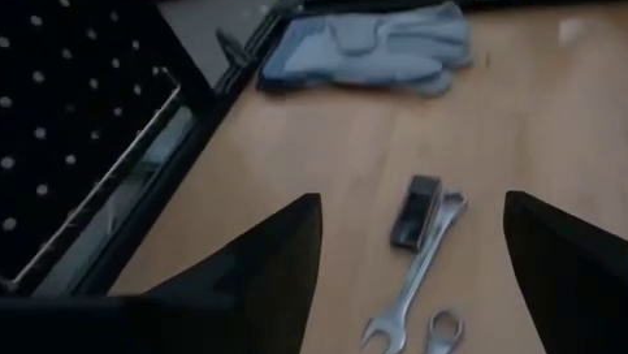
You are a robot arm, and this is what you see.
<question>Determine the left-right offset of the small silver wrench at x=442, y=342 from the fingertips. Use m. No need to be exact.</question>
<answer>right by 0.03</answer>
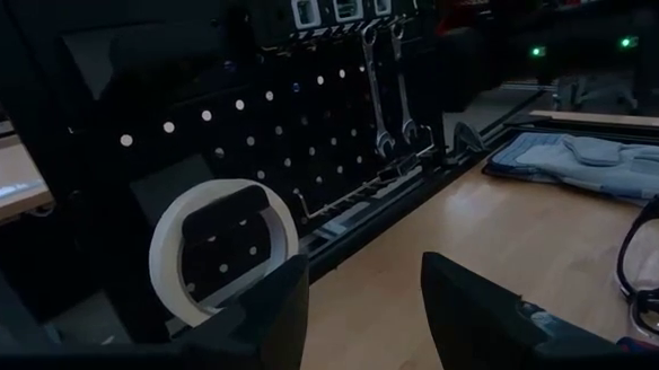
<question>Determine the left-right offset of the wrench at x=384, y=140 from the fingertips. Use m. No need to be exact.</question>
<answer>right by 0.05</answer>
